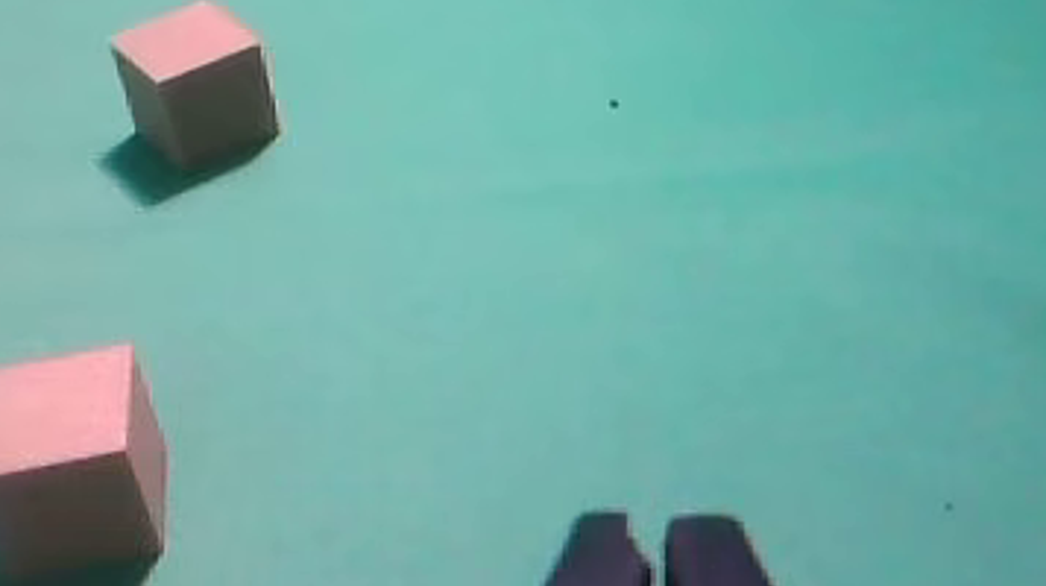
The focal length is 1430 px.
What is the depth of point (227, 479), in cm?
30.4
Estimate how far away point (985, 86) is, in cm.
40.7
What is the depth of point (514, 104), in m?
0.413
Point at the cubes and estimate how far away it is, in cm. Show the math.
Position in the image: (191, 83)
Edge pixels: (173, 10), (224, 163)
Apparent span = sqrt((224 - 173)^2 + (163 - 10)^2) = 161 px
Real span: about 4.5 cm
Depth = focal length * real span / apparent span = 1430 * 4.5 / 161 = 40.0 cm
